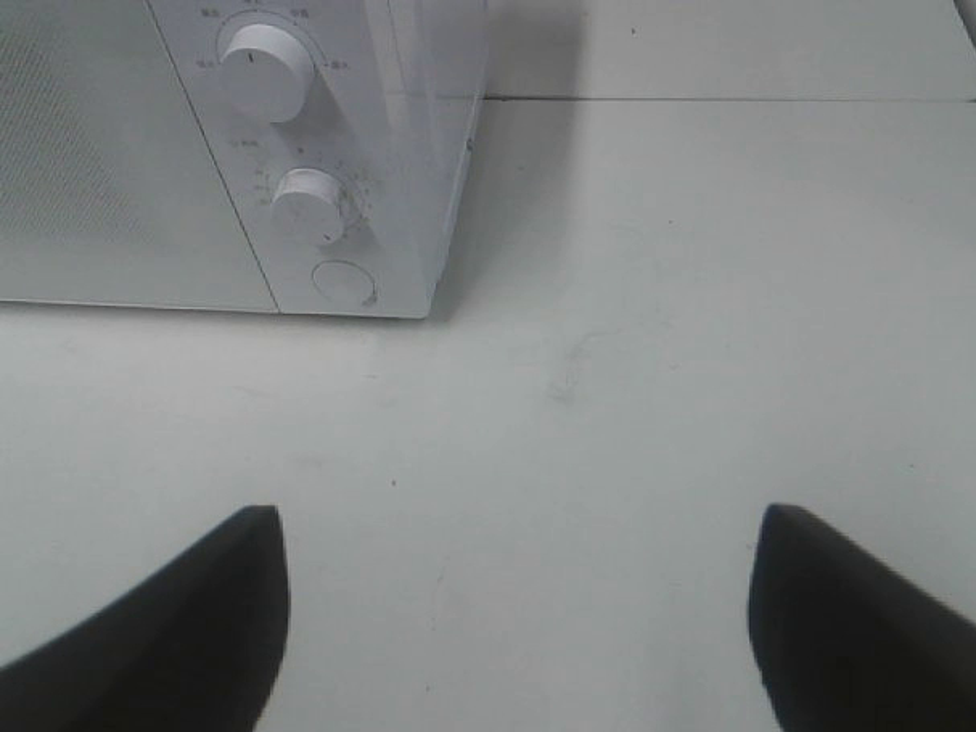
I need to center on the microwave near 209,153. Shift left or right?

left

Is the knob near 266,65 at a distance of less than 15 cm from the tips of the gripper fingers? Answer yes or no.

No

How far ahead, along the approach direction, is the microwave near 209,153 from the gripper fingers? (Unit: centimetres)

30.8

